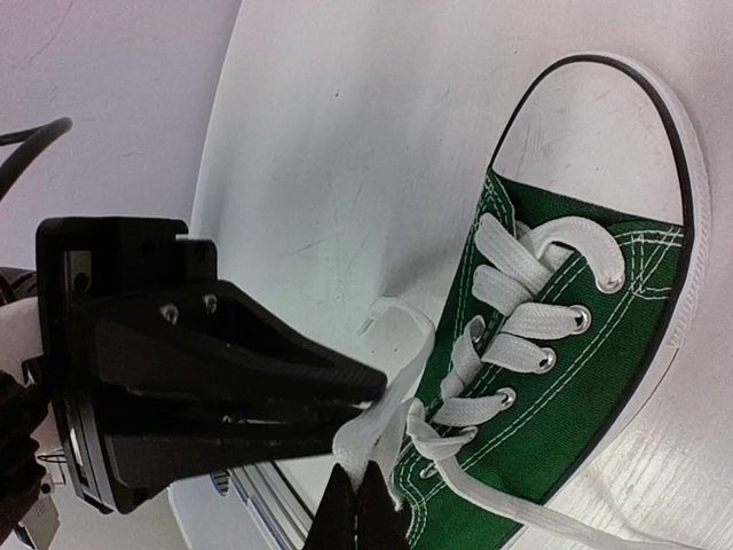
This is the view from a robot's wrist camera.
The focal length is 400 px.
The along-axis distance from the fingertips to the shoe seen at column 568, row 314 works out to 3cm.
The side of the gripper that the shoe is on is the right.
In the gripper frame, the shoe's up/down displacement from the approach line is 3cm up.
